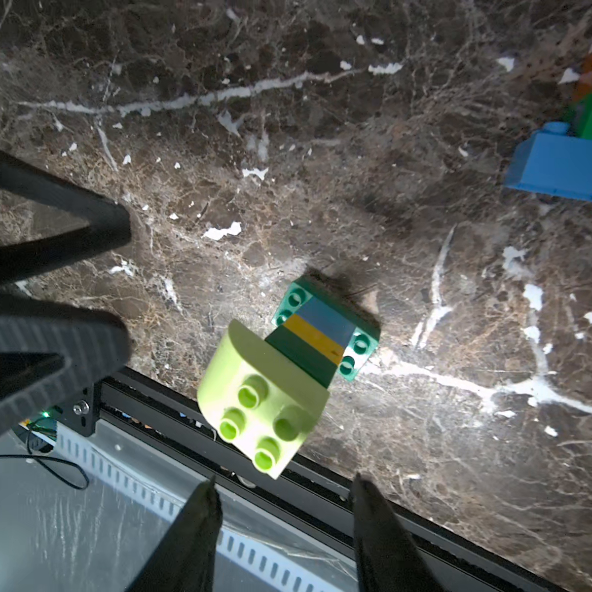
Q: Quick check: width of the light green studded plastic brick at (261, 401)? Use a full sentence.
A: The light green studded plastic brick at (261, 401) measures 1.8 in across.
Q: depth from camera for the light green studded plastic brick at (261, 401)
Use a full sentence.
A: The light green studded plastic brick at (261, 401) sits 4.5 in from the camera.
